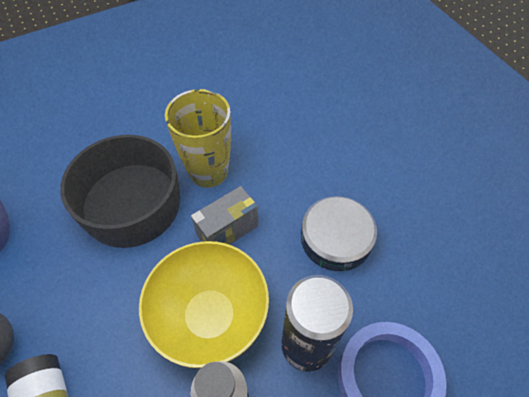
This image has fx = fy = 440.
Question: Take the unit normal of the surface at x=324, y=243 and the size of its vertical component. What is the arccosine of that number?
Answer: about 0 deg

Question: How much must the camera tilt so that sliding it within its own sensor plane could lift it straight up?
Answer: about 58 deg

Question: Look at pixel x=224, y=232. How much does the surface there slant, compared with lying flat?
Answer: about 90 deg

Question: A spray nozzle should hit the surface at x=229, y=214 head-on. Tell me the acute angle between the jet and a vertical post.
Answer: about 0 deg

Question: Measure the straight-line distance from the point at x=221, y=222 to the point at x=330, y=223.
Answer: about 0.124 m

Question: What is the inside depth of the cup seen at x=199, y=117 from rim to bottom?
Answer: about 0.110 m

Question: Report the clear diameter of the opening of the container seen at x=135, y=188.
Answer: about 0.122 m

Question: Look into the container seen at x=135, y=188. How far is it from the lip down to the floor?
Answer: about 0.052 m

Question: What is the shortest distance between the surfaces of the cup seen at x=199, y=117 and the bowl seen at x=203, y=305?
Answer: about 0.094 m

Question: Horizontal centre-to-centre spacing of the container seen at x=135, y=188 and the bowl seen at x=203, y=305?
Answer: about 0.177 m

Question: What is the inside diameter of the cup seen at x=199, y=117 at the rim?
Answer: about 0.066 m

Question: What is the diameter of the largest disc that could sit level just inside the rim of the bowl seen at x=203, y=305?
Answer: about 0.124 m

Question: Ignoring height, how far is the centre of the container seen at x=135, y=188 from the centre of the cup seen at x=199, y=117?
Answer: about 0.106 m

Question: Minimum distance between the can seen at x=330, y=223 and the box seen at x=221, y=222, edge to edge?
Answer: about 0.052 m

